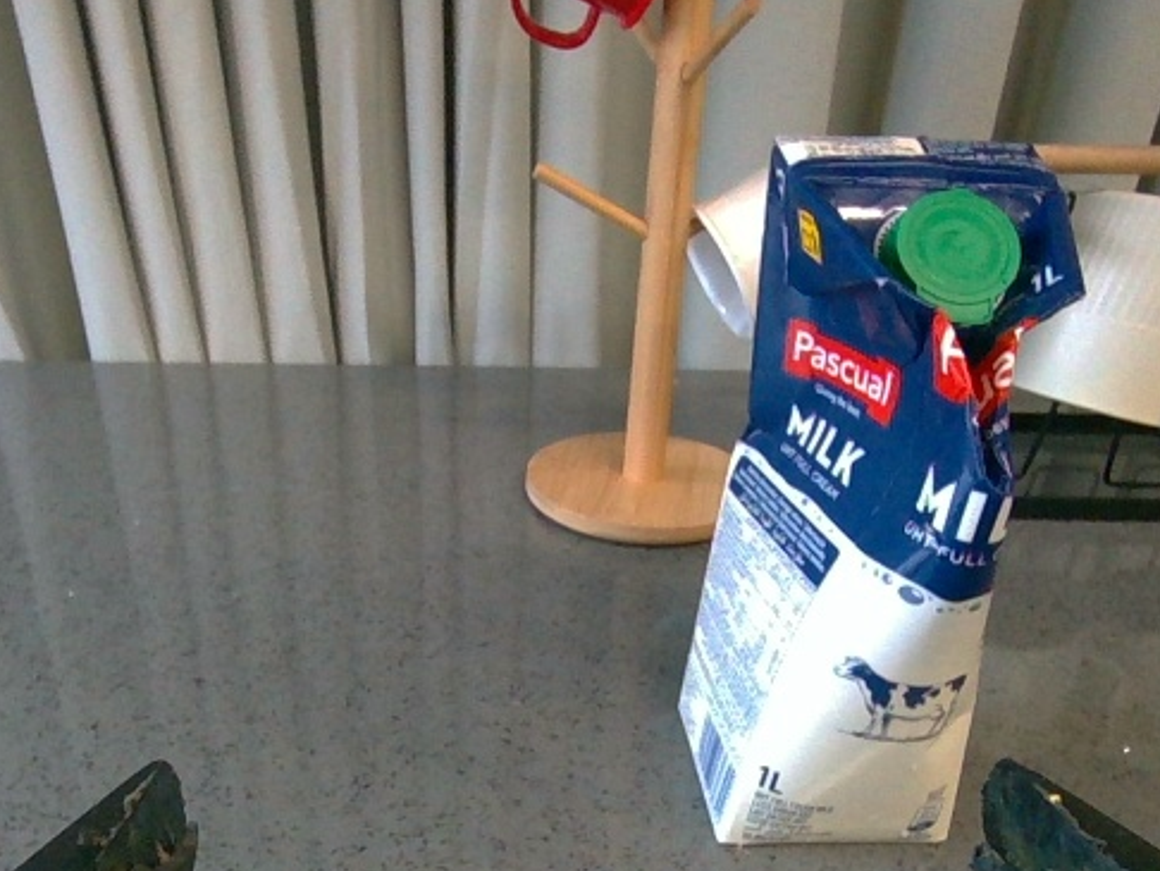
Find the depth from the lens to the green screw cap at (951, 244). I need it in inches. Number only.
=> 8.8
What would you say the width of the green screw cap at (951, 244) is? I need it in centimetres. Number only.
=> 2.9
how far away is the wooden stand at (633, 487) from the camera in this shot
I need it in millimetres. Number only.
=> 506
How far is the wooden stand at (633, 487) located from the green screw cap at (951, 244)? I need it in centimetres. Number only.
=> 28.7
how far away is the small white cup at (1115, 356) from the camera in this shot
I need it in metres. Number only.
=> 0.444
